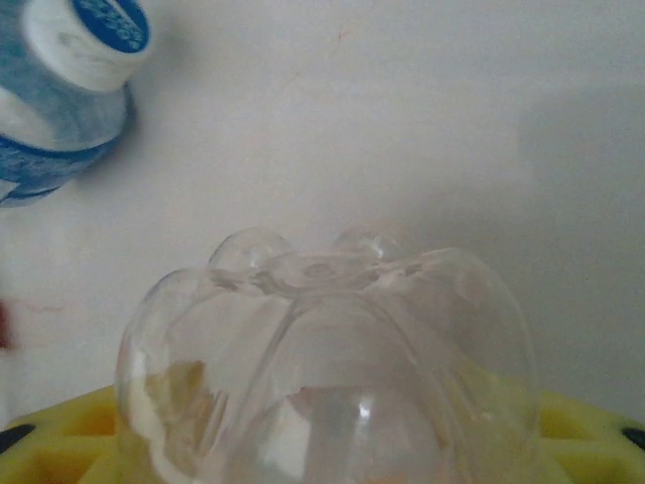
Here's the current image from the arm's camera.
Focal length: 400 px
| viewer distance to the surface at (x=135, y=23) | 0.125 m. |
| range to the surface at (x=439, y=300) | 0.116 m. |
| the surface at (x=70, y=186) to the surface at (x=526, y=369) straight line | 0.226 m. |
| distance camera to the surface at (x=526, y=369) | 0.107 m. |
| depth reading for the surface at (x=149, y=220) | 0.181 m. |
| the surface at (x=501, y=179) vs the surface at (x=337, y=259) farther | The surface at (x=337, y=259). |
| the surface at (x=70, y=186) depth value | 0.210 m. |
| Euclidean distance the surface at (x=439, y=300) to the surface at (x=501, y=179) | 0.038 m. |
